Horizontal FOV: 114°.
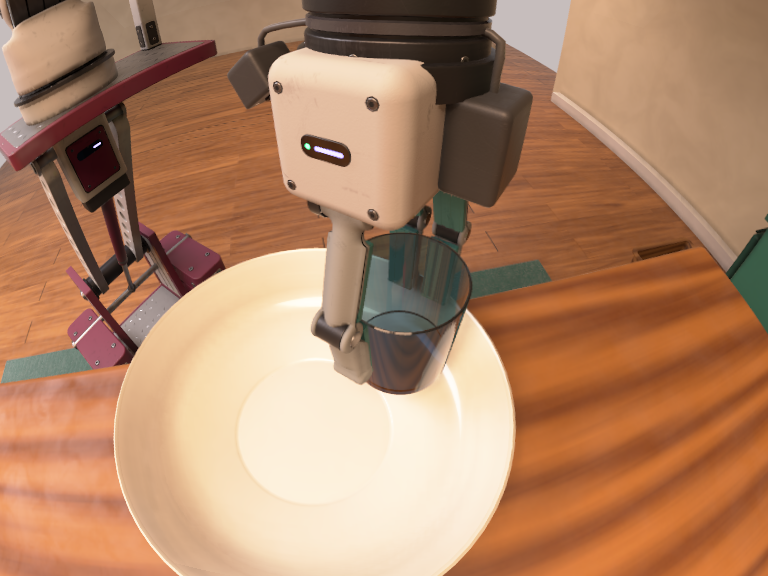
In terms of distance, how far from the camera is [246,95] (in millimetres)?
152

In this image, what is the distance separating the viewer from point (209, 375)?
0.251 metres

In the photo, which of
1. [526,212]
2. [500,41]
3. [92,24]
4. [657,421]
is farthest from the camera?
[526,212]

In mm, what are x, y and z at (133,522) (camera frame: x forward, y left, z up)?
(192, 174, -163)

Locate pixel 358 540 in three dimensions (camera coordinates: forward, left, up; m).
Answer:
(0.185, 0.014, -0.143)

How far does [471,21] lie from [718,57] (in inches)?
100.64

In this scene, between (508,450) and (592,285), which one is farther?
(592,285)

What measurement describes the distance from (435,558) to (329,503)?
0.078m

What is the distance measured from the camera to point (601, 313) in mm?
308

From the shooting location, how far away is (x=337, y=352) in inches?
6.93

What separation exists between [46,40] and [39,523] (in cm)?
52.3

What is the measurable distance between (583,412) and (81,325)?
1293 mm

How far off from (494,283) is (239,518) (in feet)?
4.809

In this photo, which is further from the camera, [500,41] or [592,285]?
[592,285]

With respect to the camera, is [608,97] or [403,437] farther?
[608,97]

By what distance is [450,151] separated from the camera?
116 mm

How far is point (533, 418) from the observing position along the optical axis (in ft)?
0.819

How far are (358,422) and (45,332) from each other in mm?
2009

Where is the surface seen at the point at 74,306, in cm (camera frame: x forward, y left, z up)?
(147.9, 153.9, -9.2)

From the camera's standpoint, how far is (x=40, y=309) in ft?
4.795

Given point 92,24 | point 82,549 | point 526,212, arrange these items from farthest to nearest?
point 526,212, point 92,24, point 82,549

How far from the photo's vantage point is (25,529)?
16.7 cm

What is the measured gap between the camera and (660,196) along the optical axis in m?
2.049
